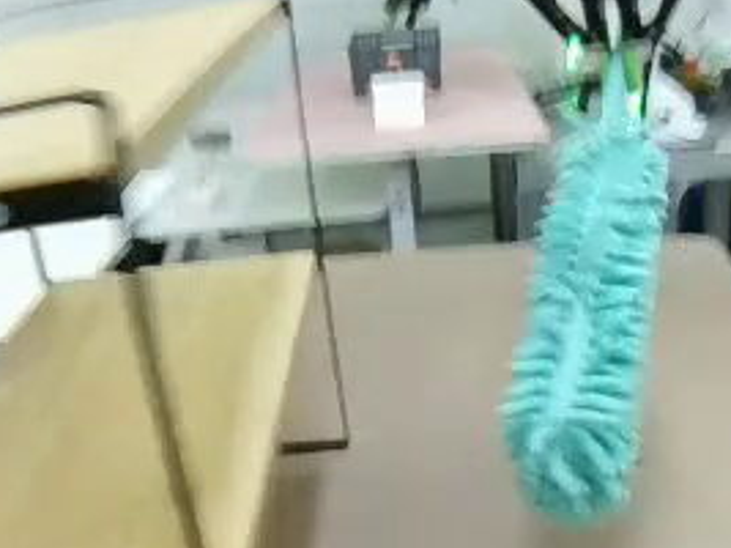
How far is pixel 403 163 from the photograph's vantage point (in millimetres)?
2053

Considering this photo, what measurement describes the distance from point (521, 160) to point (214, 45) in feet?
5.441

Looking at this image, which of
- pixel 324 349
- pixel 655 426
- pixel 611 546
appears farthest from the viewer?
pixel 324 349

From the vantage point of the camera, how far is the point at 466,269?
1050mm

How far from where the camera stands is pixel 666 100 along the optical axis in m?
2.117

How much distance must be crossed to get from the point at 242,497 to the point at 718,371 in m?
0.525

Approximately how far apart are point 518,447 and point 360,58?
1.803 meters

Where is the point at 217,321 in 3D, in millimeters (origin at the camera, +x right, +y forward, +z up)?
(-90, 598, -28)

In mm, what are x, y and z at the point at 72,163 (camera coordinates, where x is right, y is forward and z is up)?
(-77, 255, 31)

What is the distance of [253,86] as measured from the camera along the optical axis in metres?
3.582

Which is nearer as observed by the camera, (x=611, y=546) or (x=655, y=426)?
(x=611, y=546)

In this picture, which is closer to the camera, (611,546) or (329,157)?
(611,546)

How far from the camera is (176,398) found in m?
0.510

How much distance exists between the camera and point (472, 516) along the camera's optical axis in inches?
25.65

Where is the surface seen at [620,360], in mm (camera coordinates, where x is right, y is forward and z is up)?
(138, 524, -44)

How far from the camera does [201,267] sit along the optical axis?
68.5 cm

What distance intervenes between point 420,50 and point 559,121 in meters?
0.372

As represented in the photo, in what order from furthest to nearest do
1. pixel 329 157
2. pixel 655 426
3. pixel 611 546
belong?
pixel 329 157 > pixel 655 426 > pixel 611 546

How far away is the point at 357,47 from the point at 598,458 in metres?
1.819

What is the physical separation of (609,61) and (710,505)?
0.333 meters

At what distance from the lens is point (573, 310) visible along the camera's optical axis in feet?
1.773

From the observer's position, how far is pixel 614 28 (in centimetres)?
72.4
